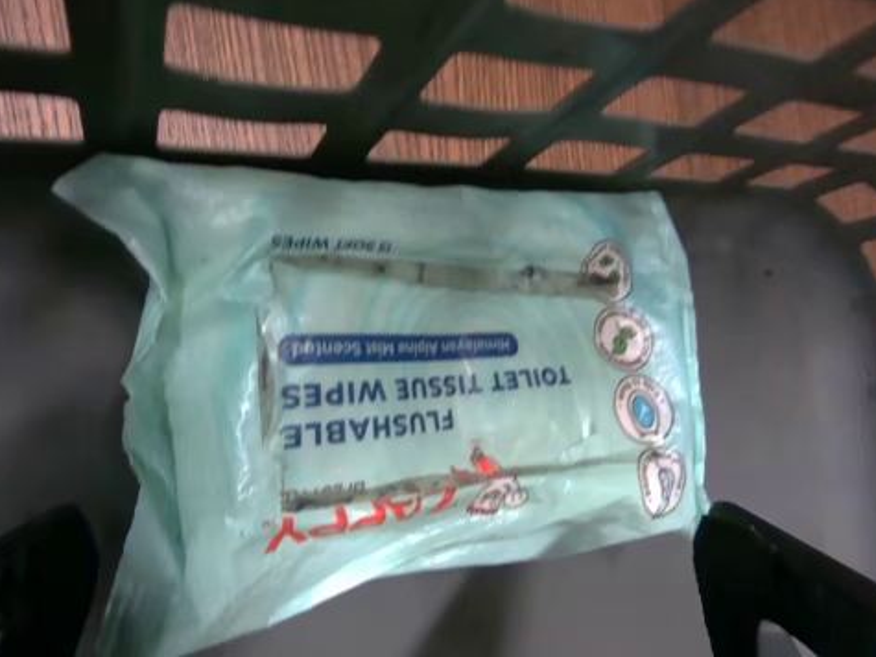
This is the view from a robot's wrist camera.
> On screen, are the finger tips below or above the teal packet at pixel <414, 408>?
Below
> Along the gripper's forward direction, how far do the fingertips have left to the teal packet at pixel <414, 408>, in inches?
0.6 in
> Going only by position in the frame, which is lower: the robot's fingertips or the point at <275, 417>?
The robot's fingertips
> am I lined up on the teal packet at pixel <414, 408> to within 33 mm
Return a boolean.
True
